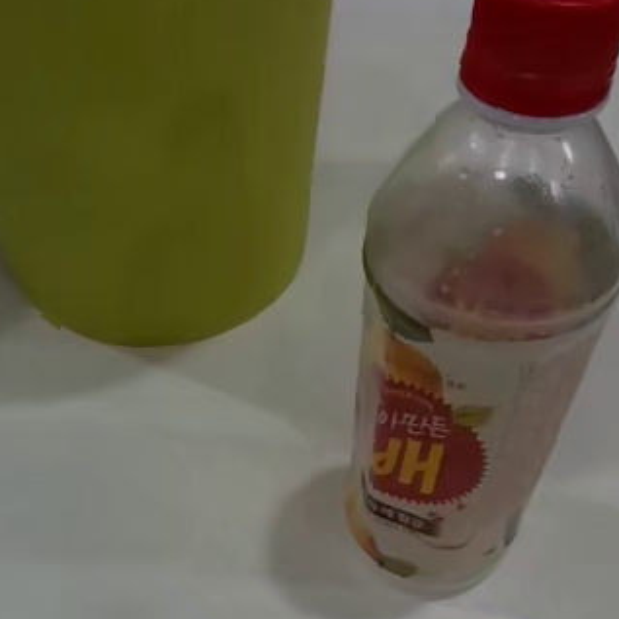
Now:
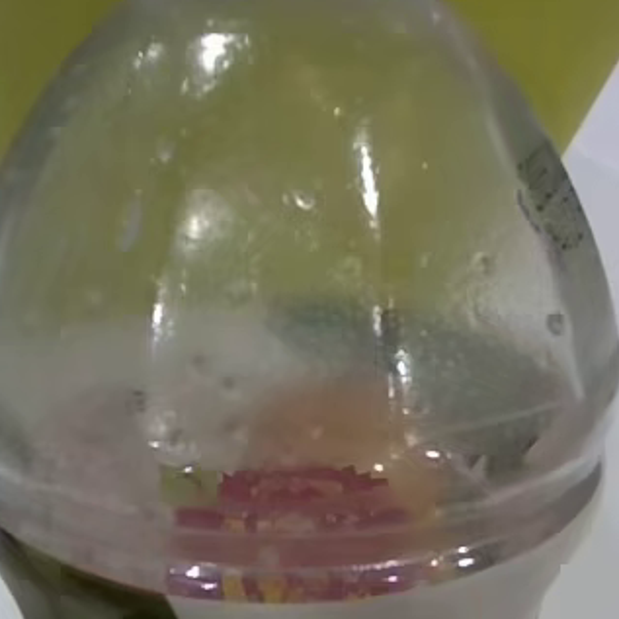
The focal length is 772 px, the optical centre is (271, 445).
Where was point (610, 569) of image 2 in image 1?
hidden
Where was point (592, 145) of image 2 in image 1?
out of view
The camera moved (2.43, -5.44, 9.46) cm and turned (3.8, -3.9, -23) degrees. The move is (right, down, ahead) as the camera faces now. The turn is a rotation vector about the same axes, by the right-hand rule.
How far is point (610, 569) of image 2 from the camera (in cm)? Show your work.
In image 1: hidden, so can't triangulate
Depth ≈ 29.3 cm
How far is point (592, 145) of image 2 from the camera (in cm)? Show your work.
In image 1: out of view, so can't triangulate
Depth ≈ 50.0 cm
